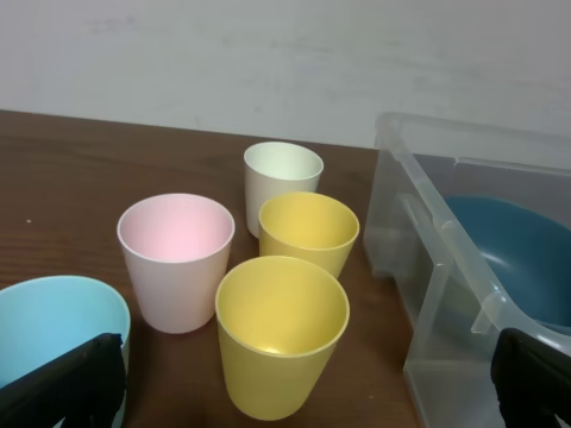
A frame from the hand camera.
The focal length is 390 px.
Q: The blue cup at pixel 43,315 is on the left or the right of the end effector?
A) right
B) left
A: B
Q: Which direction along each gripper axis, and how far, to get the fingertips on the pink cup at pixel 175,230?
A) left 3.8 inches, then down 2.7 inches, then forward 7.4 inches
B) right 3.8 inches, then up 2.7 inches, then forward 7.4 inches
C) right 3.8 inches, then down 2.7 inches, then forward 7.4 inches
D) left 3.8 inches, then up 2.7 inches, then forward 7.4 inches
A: A
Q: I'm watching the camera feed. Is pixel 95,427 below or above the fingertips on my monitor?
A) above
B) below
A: B
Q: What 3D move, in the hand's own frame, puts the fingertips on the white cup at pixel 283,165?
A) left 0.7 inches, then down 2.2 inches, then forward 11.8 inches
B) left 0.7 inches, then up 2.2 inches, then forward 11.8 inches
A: A
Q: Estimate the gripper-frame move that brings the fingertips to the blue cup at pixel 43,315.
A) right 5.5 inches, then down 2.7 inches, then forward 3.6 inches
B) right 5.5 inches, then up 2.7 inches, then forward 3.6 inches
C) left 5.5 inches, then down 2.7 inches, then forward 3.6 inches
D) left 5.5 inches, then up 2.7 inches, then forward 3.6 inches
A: C
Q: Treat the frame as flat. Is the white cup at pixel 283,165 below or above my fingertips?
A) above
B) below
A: A
